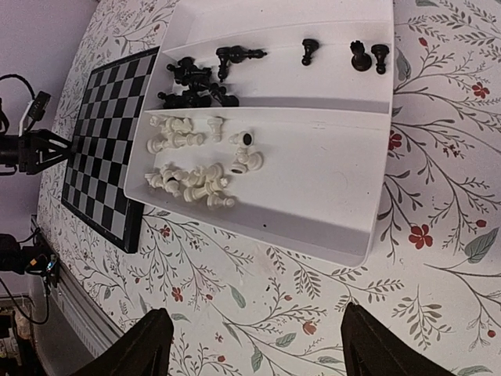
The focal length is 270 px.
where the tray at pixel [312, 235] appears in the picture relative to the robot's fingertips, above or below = Above.
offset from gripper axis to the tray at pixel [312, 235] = Right: 4.8 centimeters / down: 3.6 centimeters.
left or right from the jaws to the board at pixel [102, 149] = Left.
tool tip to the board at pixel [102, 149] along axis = 29.7 centimeters.
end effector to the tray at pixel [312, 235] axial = 10.8 centimeters.
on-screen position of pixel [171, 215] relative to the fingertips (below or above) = Above.
